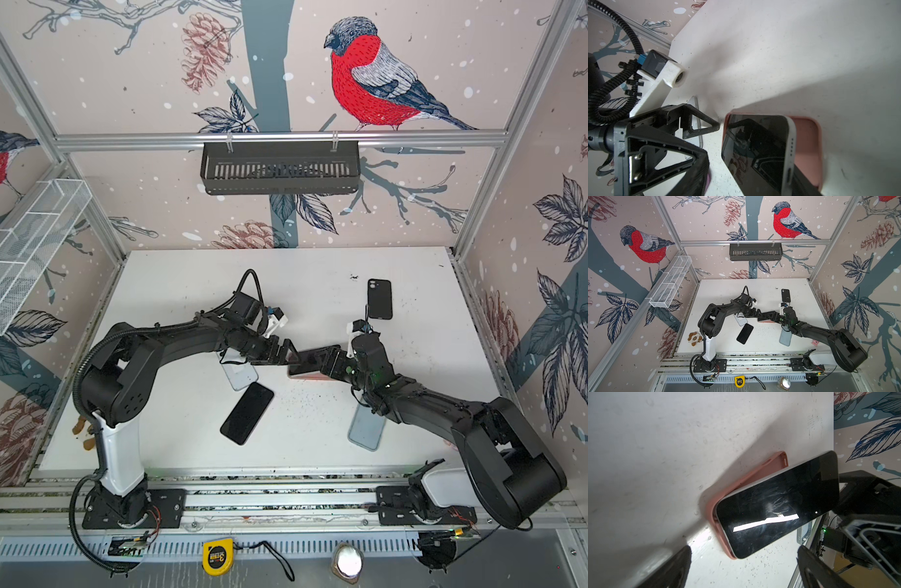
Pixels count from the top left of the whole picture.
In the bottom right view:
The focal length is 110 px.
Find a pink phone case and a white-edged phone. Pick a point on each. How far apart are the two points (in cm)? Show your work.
Pink phone case: at (740, 481), depth ≈ 12.2 cm
White-edged phone: at (777, 507), depth ≈ 11.8 cm
Gap across the image ≈ 4.7 cm
Depth gap = 12.2 - 11.8 = 0.4 cm
Total distance = √(gap across the image² + depth gap²) = √(4.7² + 0.4²) = 4.7 cm
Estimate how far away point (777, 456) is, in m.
0.16
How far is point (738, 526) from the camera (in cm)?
10.8
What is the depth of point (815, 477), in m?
0.12
